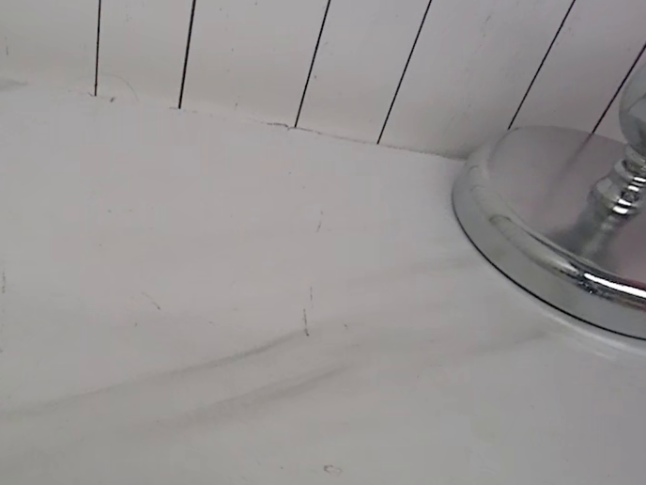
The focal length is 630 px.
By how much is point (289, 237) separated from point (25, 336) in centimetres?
14.3

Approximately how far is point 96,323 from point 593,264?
230 mm

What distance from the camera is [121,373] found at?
0.229 m

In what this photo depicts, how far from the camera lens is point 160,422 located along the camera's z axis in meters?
0.219

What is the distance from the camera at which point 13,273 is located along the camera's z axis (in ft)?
0.821

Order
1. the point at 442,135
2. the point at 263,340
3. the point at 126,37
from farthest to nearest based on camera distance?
the point at 442,135 > the point at 126,37 > the point at 263,340

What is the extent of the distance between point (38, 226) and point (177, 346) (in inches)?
3.66

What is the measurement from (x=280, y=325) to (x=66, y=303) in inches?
3.61

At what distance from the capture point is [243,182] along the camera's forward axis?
35.3cm

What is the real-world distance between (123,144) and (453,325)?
193 mm

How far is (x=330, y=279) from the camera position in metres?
0.309

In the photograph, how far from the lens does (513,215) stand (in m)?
0.357

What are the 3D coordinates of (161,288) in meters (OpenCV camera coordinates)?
(-0.070, 0.019, 0.271)

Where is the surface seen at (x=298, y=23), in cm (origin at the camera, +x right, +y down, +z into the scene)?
(-1.9, -11.9, 40.2)

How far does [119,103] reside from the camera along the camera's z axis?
382 millimetres

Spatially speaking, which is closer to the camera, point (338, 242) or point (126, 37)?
point (338, 242)

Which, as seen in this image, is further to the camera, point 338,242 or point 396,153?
point 396,153

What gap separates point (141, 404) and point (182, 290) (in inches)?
2.48

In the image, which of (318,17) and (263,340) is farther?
(318,17)

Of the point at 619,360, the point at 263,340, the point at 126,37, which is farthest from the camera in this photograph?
the point at 126,37

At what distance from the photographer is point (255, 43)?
0.404 meters

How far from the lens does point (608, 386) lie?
0.309 metres

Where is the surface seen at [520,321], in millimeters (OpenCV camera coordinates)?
(85, 36, 326)
